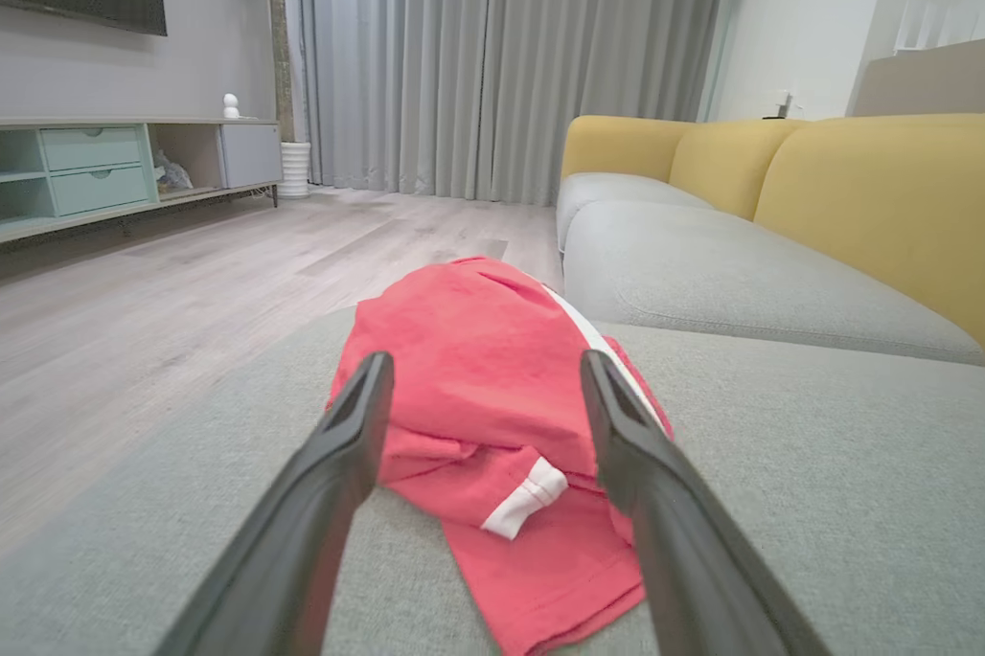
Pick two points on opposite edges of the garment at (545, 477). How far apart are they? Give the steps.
Actual size ≈ 22.2 cm
Endpoints: (403, 278), (636, 604)
Size in pixels = √((636 − 403)² + (604 − 278)²) = 401 px
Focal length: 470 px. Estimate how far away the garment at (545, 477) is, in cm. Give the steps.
Depth = focal length × actual size ÷ size in pixels = 470 × 22.2 ÷ 401 = 26.0 cm
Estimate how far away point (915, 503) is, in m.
0.25
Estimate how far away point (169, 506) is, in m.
0.24
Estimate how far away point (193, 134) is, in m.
2.25
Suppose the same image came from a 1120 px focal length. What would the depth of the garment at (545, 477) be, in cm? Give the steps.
Depth = focal length × actual size ÷ size in pixels = 1120 × 22.2 ÷ 401 = 62.0 cm
